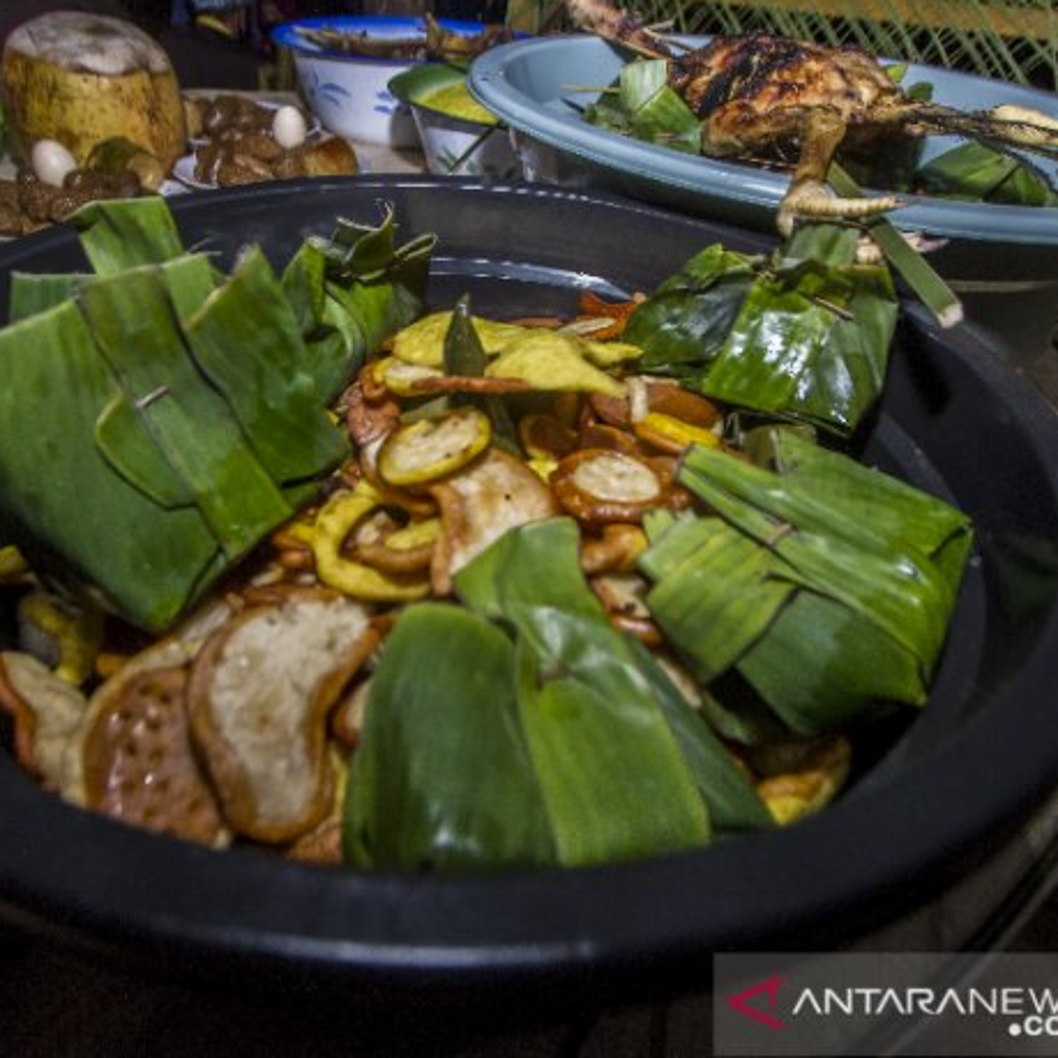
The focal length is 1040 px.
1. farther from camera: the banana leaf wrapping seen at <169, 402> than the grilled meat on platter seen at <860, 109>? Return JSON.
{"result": false}
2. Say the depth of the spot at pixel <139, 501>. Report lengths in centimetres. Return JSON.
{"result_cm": 34.7}
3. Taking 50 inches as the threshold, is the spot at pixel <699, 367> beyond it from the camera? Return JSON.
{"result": false}
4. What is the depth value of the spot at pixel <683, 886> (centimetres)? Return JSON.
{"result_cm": 23.8}
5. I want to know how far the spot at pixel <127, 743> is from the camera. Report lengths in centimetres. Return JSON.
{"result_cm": 32.7}
